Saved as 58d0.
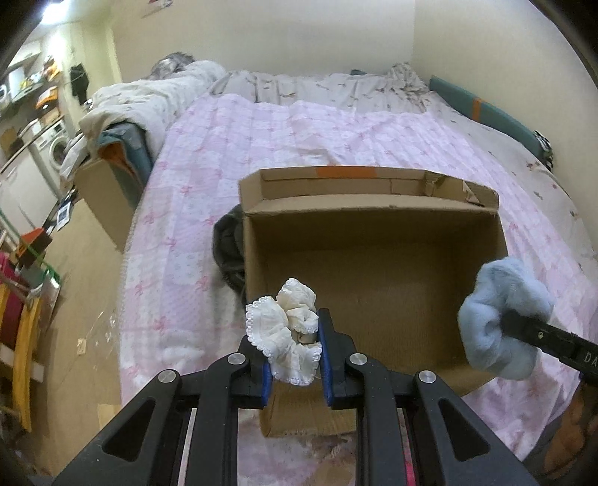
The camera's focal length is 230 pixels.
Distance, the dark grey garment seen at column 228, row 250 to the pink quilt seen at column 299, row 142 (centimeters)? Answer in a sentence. My estimate is 39.5 cm.
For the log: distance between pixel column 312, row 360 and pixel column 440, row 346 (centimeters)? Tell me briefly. Around 25.3 cm, point to point.
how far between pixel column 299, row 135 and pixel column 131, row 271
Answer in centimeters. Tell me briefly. About 52.4 cm.
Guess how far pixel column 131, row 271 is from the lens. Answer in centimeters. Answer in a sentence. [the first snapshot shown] That's 31.7 cm.
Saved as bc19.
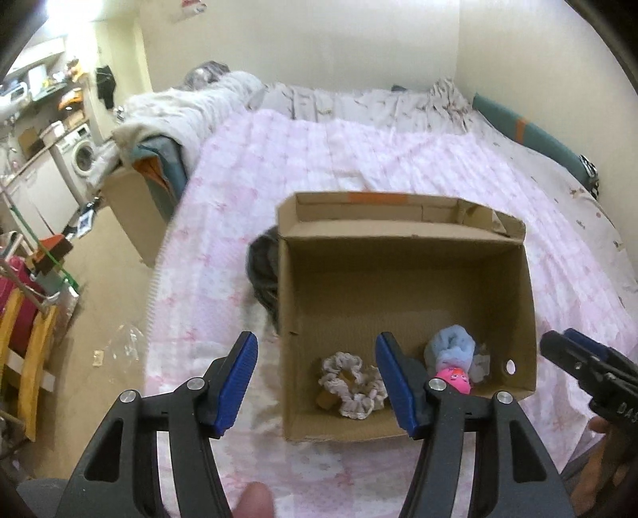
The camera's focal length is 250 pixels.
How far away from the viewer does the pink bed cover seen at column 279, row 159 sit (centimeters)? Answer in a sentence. It's roughly 61.2 cm from the lens.
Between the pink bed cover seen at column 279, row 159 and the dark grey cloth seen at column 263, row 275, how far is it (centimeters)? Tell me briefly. About 40.7 cm, straight-line.
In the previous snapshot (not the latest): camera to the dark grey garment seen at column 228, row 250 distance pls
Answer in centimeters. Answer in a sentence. It's roughly 30.3 cm from the lens.
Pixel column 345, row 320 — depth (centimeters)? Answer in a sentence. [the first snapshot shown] That's 25.8 cm.
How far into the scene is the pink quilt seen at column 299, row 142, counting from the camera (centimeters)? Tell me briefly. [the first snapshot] Roughly 55.4 cm.
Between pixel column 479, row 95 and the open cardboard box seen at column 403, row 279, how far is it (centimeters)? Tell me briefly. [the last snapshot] Best guess: 155.3 cm.
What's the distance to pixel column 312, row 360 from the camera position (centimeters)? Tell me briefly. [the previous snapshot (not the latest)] Close to 8.8 cm.
